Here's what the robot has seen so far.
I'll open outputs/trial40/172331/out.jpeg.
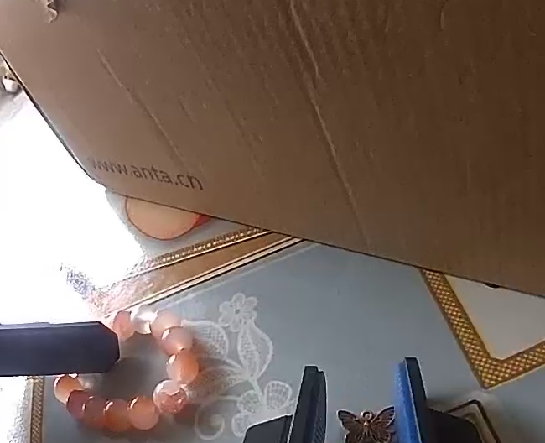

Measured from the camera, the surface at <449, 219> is 122 mm away.
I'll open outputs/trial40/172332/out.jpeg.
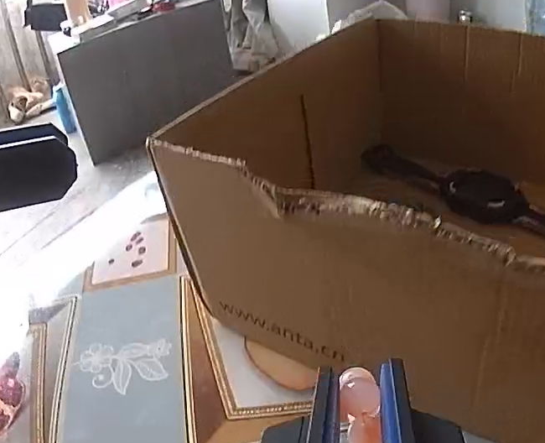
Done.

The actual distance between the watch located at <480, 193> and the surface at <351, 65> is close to 117 mm.
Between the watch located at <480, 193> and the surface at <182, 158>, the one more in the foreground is the surface at <182, 158>.
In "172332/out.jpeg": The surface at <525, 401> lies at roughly 155 mm from the camera.
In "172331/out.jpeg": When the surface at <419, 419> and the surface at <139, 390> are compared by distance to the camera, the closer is the surface at <419, 419>.
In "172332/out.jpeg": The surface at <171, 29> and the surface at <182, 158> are 1480 mm apart.
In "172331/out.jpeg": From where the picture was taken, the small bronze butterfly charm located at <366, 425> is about 121 mm away.
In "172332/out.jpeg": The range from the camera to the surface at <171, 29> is 1528 mm.
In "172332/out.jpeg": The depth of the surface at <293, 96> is 283 mm.
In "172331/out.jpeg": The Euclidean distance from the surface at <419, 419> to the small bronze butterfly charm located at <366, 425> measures 33 mm.
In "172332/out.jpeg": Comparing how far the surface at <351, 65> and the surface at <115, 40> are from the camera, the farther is the surface at <115, 40>.
